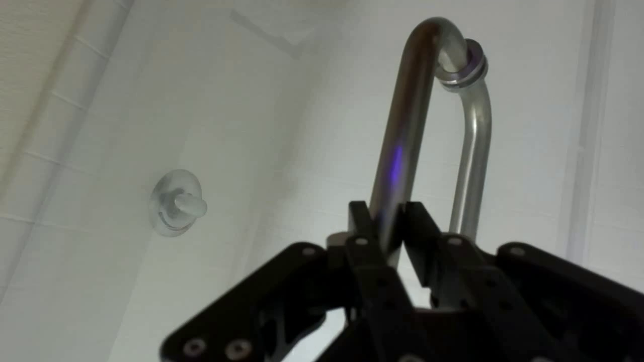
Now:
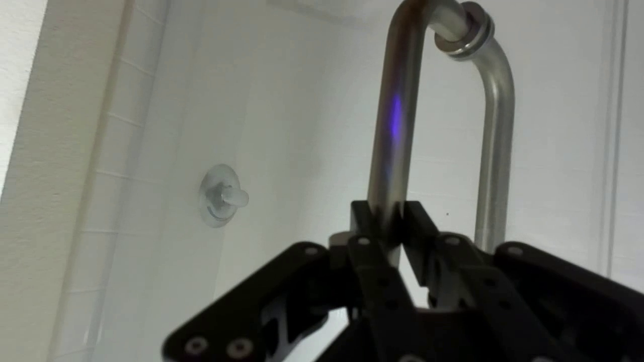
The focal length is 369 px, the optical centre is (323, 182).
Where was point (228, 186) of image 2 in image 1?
[187, 193]
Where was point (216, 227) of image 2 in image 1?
[168, 236]
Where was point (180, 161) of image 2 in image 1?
[132, 157]
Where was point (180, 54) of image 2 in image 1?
[146, 43]
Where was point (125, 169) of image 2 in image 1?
[61, 156]
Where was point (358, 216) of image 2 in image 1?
on the gripper
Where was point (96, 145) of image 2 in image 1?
[29, 124]
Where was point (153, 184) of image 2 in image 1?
[95, 177]
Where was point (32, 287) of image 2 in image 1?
out of view
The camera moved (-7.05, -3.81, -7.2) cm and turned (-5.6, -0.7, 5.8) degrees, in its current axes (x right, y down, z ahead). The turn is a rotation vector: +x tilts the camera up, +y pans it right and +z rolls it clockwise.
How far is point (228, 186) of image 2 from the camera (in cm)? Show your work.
In image 1: (187, 193)
Lens distortion: small
With the camera's turn undone = (187, 193) rotated by (5.6, 0.7, -5.8) degrees = (192, 170)
Parallax in x = 192 - 228 = -36 px
Pixels from centre = 192 - 323 = -131 px
Depth = (focal length × move right - pixels from centre × move ahead) / parallax = (369 × (-7.05) - (-131) × (-7.2)) / (-36) = (-2601.45 - 943.2) / (-36) = -3544.65 / (-36) = 98.5 cm
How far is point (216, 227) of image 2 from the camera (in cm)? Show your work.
In image 1: (168, 236)
Lens distortion: small
With the camera's turn undone = (168, 236) rotated by (5.6, 0.7, -5.8) degrees = (179, 214)
Parallax in x = 179 - 216 = -37 px
Pixels from centre = 179 - 323 = -144 px
Depth = (focal length × move right - pixels from centre × move ahead) / parallax = (369 × (-7.05) - (-144) × (-7.2)) / (-37) = (-2601.45 - 1036.8) / (-37) = -3638.25 / (-37) = 98.3 cm
